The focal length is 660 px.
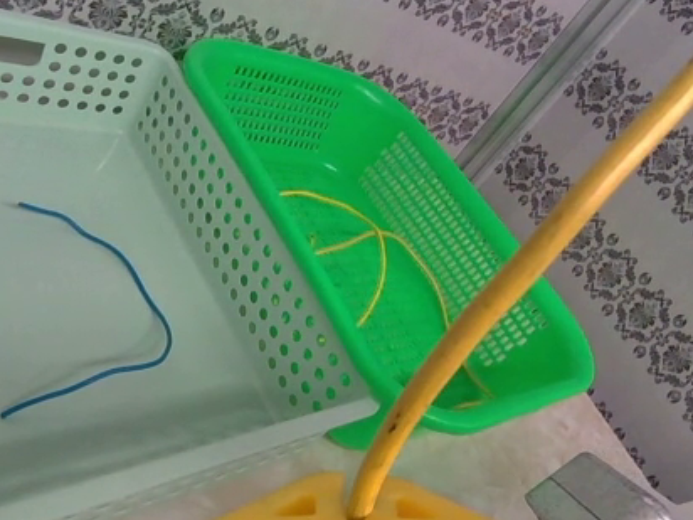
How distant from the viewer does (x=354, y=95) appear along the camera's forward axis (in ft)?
2.17

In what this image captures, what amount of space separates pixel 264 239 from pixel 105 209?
5.02 inches

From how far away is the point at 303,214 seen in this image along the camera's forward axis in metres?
0.61

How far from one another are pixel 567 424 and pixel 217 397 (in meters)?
0.37

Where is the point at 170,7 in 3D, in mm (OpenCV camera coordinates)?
(-148, -212, 558)

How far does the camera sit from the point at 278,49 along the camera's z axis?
25.15 inches

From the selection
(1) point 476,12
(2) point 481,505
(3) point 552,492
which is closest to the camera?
(3) point 552,492

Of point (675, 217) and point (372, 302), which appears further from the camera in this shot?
point (675, 217)

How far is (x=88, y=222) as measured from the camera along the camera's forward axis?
459 millimetres

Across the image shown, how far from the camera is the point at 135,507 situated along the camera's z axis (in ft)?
1.08

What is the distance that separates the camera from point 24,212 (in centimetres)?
43.3

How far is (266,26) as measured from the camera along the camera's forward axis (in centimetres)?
61.2

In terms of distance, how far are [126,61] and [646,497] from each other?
1.539ft

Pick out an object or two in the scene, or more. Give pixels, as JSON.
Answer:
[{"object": "yellow cable", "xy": [579, 197]}, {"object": "blue cable", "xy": [167, 328]}]

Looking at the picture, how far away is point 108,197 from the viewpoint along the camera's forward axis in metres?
0.49

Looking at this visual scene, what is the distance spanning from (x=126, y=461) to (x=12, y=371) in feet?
0.26

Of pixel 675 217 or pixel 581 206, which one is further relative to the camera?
pixel 675 217

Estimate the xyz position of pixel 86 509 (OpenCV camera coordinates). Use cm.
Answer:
(-9.8, 9.4, 24.8)
